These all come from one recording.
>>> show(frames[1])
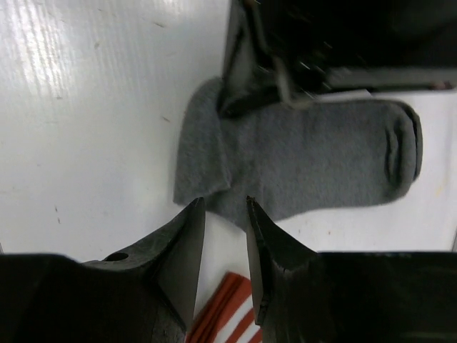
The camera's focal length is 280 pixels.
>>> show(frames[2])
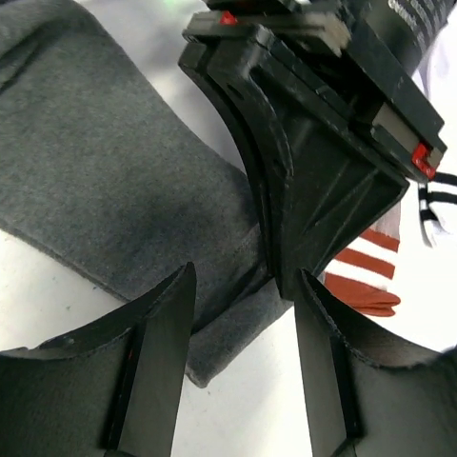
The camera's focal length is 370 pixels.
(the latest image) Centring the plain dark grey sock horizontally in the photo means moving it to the right.
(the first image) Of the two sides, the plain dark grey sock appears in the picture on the right.
